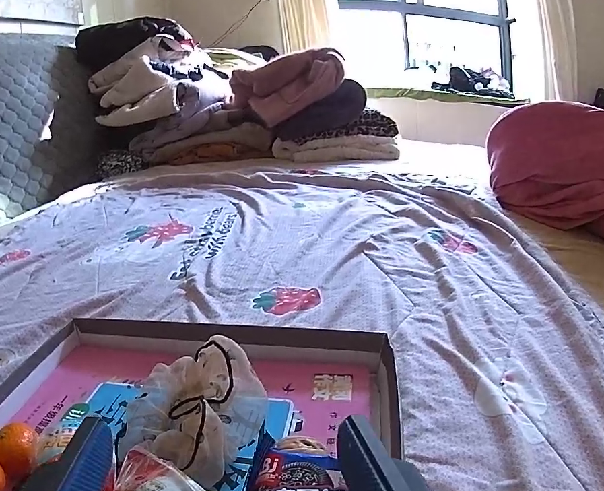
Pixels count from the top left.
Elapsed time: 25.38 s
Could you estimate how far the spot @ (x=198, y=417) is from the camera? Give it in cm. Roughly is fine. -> 22
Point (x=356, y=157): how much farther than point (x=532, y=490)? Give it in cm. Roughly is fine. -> 102
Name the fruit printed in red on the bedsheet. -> strawberries
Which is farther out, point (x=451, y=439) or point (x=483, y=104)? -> point (x=483, y=104)
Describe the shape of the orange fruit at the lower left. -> round
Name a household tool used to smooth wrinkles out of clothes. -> an iron
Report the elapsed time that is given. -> 25.38 s
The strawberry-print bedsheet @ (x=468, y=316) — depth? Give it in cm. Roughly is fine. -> 40
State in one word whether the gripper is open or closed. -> open
